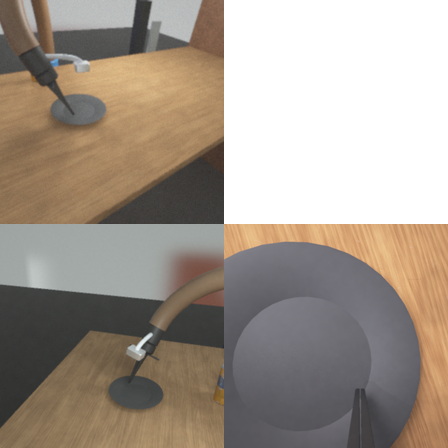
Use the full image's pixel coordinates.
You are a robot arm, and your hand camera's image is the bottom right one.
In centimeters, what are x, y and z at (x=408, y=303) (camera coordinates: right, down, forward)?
(6.9, -3.1, 15.8)

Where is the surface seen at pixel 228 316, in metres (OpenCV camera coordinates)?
(-0.076, -0.014, 0.137)

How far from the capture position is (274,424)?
0.138 meters

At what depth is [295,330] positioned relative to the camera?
0.474 feet

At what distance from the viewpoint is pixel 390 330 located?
0.143 metres

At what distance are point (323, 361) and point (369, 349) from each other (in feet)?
0.132

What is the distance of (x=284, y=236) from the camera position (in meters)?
0.154

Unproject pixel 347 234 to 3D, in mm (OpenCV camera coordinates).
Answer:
(11, -93, 159)

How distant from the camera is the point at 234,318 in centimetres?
13.8

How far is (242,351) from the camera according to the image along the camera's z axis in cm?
14.0

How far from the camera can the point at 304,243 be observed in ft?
0.458

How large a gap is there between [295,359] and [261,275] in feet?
0.226

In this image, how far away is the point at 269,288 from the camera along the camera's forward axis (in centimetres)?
14.1

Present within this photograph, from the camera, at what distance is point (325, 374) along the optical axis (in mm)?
143
